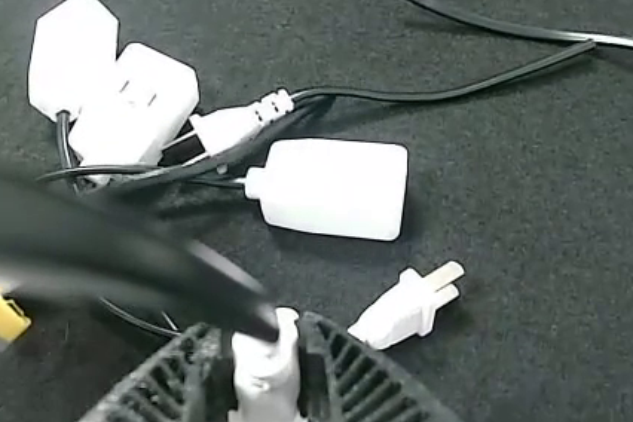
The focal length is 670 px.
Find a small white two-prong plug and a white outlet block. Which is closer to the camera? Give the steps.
Small white two-prong plug: at (266, 391), depth ≈ 12.0 cm
White outlet block: at (330, 189), depth ≈ 22.3 cm
Compare the depths: 12.0 < 22.3
Answer: small white two-prong plug
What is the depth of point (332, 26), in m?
0.291
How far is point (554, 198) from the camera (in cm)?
23.9
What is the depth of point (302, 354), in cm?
12.3
